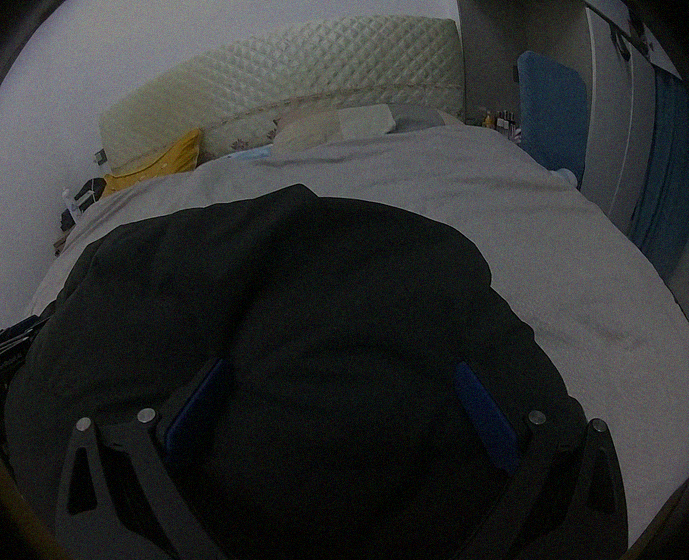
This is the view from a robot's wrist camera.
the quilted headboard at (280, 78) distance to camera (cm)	75.7
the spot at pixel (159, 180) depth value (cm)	67.8
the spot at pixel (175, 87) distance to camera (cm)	70.1
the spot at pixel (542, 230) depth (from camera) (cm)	28.5
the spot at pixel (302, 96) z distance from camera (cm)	81.0
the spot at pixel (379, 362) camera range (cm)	10.5
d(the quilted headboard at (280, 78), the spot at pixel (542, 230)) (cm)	98.8
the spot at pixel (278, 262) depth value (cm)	13.0
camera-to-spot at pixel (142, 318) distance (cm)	10.9
